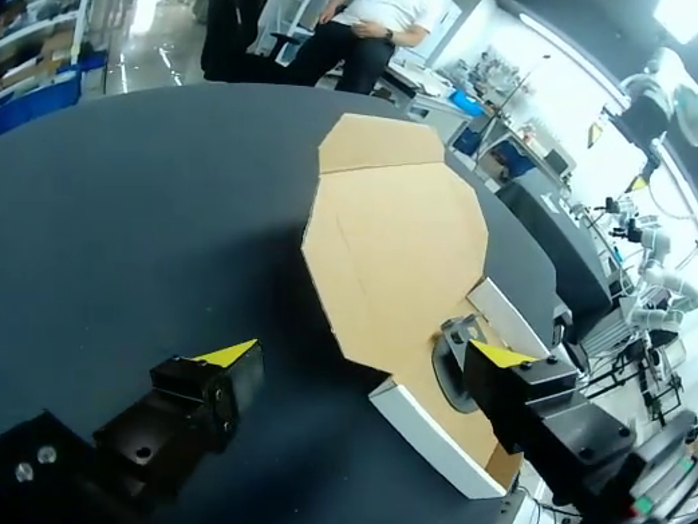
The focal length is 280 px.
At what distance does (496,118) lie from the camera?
3.361m

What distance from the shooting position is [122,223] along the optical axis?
0.609 ft

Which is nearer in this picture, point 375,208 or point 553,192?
point 375,208

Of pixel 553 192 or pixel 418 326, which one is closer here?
pixel 418 326

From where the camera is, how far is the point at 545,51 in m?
2.594

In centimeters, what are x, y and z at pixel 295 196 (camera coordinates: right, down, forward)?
(-6.0, -7.2, 30.3)

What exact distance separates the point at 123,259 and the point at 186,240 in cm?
6.0

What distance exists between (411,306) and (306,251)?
0.100 m

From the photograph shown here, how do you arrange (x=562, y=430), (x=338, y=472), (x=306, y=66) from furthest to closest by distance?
(x=306, y=66), (x=338, y=472), (x=562, y=430)

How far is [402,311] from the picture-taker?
19.5 centimetres

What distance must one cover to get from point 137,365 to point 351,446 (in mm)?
158

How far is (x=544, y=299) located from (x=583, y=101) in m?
4.413

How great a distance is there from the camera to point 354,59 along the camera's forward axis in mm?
1011

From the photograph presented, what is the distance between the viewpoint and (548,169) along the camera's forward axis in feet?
10.080

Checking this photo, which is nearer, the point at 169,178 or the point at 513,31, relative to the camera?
the point at 169,178

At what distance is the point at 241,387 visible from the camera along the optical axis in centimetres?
8.7

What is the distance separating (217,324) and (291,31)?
292.1 centimetres

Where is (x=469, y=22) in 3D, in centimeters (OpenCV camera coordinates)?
(179.3, -365.9, 283.5)

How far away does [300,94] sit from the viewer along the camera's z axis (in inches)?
19.35

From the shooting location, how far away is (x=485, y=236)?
31.8 cm

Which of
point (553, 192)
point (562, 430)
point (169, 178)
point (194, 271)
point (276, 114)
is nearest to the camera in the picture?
point (562, 430)

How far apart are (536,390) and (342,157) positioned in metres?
0.166

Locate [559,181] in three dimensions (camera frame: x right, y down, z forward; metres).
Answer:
(2.951, -1.106, 3.047)
